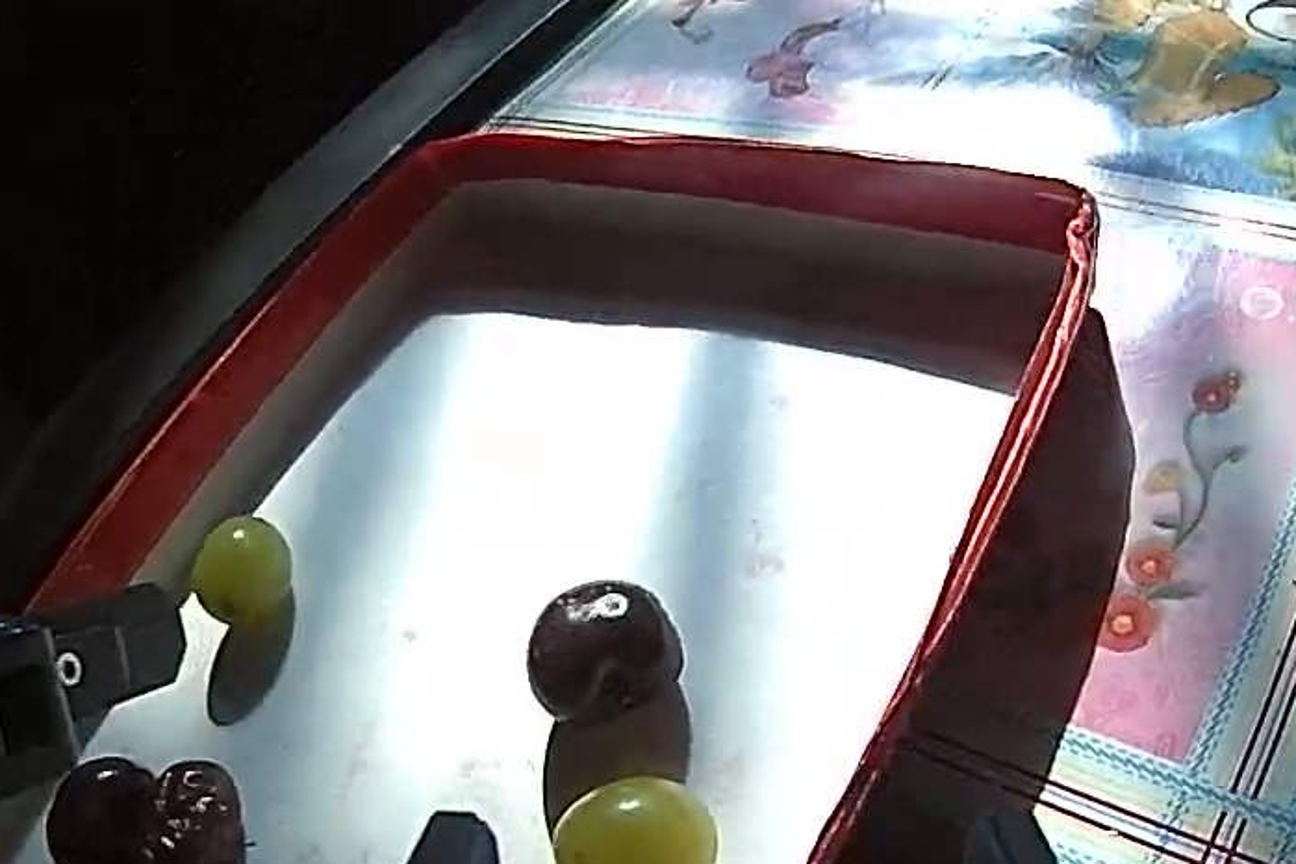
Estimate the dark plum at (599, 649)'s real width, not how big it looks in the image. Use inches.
1 inch
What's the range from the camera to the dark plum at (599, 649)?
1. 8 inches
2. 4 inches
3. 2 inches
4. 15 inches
1
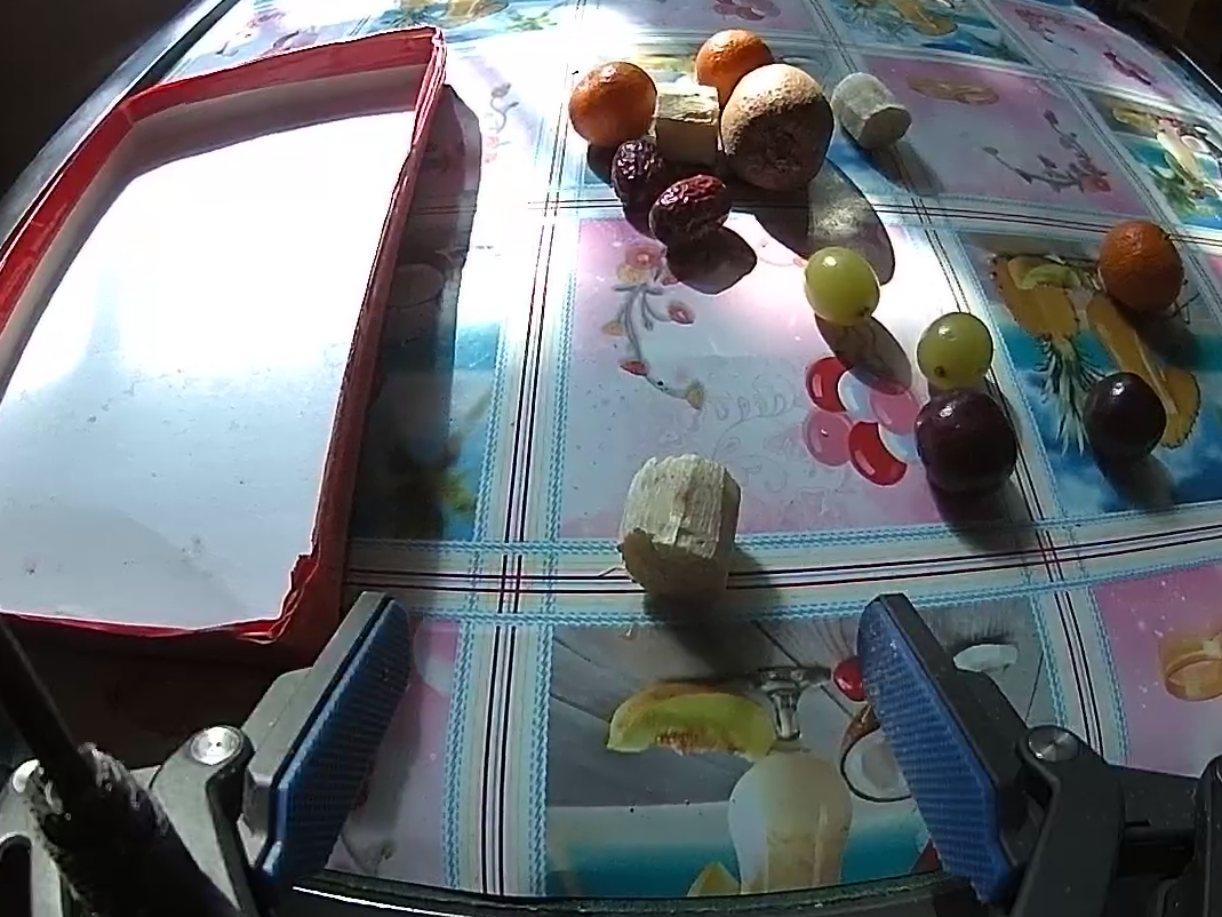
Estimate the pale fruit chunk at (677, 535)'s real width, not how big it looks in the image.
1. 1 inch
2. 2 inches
1
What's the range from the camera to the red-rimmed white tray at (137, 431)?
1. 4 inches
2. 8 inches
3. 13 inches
2
